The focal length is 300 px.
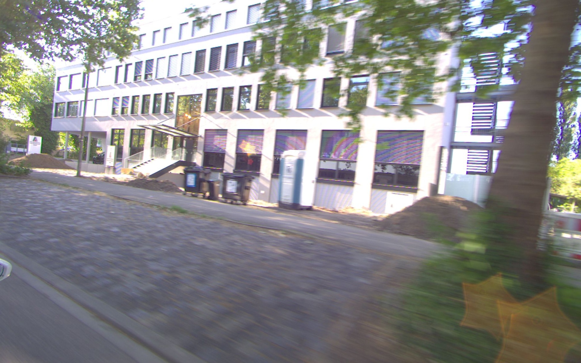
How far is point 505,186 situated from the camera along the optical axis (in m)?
3.16

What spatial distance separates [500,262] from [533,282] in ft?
1.61

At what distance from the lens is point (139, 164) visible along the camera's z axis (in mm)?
24339

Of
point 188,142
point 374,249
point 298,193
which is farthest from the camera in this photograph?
point 188,142

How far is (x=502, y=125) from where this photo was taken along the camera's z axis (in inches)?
129

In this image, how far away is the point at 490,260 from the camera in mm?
3177

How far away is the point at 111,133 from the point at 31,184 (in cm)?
2345

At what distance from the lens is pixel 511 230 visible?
10.2ft

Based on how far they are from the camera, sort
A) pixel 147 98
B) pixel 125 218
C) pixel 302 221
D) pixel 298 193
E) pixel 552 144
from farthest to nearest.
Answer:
pixel 147 98 → pixel 298 193 → pixel 302 221 → pixel 125 218 → pixel 552 144

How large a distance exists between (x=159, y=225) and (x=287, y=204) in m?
5.58

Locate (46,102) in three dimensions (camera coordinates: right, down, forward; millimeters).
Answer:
(-46203, -15775, 56251)

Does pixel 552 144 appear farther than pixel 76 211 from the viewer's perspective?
No

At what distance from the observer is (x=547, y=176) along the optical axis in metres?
3.06

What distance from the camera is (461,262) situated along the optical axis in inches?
133

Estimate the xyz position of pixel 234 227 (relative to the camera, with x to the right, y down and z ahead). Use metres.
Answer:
(-1.47, 0.93, 7.72)

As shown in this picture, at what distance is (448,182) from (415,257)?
44.5 feet

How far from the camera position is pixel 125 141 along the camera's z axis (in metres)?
30.8

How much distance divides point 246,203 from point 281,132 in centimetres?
951

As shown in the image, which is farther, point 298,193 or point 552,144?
point 298,193

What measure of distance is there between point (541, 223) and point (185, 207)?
9.02 m

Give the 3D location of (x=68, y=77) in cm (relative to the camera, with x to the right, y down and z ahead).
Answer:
(-2833, -1371, 3785)

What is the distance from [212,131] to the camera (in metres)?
24.5

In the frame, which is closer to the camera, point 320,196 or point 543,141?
point 543,141
